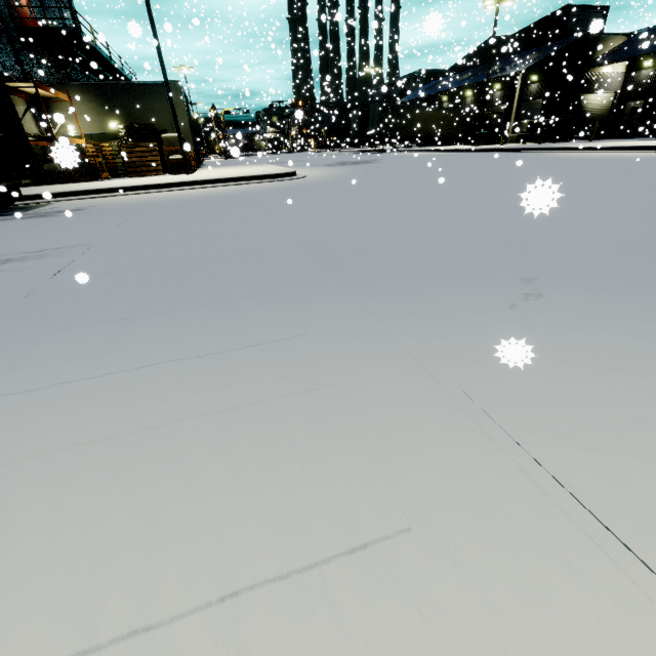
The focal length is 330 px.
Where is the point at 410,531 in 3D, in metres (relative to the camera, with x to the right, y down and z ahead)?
(0.27, 0.67, 1.08)

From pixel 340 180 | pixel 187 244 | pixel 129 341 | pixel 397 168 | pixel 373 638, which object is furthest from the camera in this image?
pixel 397 168

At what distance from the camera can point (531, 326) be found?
2.18 metres

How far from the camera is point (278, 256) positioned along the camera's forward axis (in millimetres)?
3893

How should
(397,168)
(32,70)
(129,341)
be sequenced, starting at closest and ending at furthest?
1. (129,341)
2. (397,168)
3. (32,70)

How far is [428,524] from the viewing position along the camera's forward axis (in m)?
1.10

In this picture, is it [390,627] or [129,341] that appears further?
[129,341]

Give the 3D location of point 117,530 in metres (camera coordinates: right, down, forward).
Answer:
(-0.74, 0.71, 1.15)

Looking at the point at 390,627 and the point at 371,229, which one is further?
the point at 371,229

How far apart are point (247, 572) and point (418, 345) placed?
1.48 m

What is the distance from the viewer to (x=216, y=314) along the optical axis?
2637mm

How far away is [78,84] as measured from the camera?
19.4 metres

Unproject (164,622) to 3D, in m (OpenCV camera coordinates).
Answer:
(-0.46, 0.82, 0.91)

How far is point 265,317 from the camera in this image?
2.52 metres

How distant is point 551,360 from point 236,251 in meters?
3.60

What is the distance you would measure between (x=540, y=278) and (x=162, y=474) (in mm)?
3143

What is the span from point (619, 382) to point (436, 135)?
42.2 m

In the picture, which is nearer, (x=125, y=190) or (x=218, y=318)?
(x=218, y=318)

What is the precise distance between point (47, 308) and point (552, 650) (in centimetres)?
389

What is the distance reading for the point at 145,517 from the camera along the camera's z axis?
3.90 feet

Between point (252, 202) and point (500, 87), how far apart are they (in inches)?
1704

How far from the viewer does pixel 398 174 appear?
40.8 ft

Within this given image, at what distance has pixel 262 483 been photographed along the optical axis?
4.19 ft
